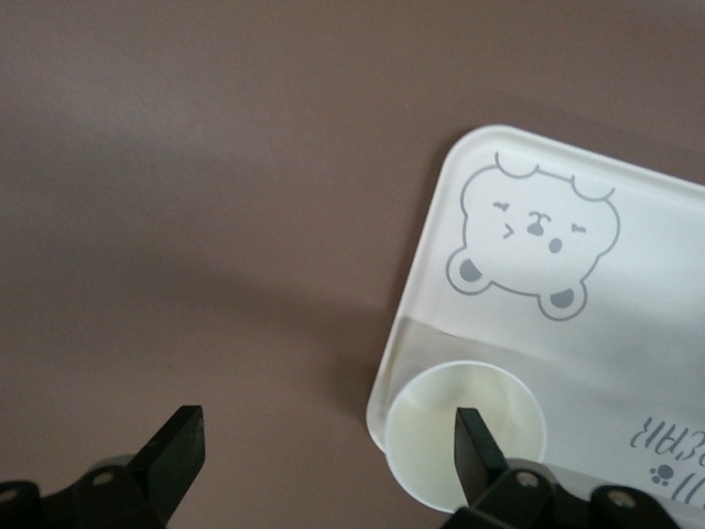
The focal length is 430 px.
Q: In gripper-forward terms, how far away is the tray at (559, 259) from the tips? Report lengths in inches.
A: 4.4 in
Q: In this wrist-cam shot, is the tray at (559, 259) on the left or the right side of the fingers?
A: right
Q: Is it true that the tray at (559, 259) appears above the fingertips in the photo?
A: yes
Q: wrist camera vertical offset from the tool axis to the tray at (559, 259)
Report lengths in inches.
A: up by 2.3 in
